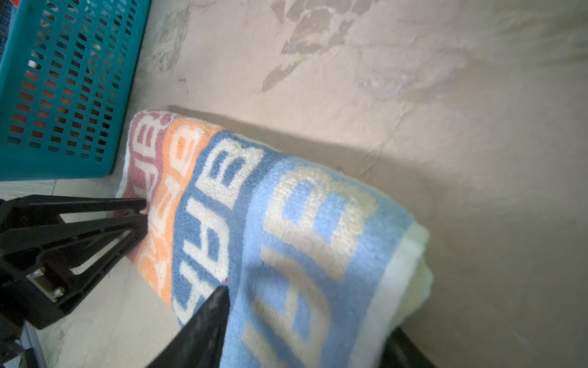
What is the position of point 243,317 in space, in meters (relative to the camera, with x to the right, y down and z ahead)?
(-0.022, 0.060, 0.098)

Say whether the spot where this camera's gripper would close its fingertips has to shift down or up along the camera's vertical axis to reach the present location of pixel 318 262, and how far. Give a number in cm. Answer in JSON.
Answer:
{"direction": "up", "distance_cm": 2.3}

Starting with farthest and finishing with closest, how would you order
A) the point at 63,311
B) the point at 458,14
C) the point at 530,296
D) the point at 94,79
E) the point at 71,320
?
the point at 71,320 → the point at 94,79 → the point at 63,311 → the point at 458,14 → the point at 530,296

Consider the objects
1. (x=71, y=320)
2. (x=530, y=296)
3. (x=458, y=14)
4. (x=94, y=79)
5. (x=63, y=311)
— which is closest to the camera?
(x=530, y=296)

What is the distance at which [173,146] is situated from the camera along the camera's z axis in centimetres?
15.8

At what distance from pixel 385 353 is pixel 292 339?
0.04 meters

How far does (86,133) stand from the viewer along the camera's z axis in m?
0.25

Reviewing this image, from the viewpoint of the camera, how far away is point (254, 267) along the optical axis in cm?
9.5

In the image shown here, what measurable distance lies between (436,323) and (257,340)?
0.07 metres

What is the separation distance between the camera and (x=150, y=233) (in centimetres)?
17.5

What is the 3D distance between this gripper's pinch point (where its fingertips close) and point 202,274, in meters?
0.06

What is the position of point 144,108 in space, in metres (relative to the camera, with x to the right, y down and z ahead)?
(-0.185, -0.087, 0.262)

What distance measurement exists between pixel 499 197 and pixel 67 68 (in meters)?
0.38

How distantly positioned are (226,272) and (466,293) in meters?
0.11

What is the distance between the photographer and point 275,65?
151mm

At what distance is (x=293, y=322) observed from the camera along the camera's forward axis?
82 mm

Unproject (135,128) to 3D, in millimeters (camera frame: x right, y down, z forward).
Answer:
(-151, -48, 201)

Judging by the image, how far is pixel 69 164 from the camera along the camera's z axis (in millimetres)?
240

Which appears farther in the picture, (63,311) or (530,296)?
(63,311)

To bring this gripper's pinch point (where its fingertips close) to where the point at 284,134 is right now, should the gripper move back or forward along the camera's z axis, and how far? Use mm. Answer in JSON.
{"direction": "forward", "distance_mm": 42}

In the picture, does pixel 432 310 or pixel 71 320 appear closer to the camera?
pixel 432 310

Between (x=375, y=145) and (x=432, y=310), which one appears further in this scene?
(x=375, y=145)

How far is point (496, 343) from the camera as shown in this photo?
7.2 centimetres

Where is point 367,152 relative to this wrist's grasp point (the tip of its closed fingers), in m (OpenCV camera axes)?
(0.040, -0.064, 0.012)

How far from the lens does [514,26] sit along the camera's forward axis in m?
0.08

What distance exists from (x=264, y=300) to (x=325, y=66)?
0.13 meters

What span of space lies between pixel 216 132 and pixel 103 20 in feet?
0.89
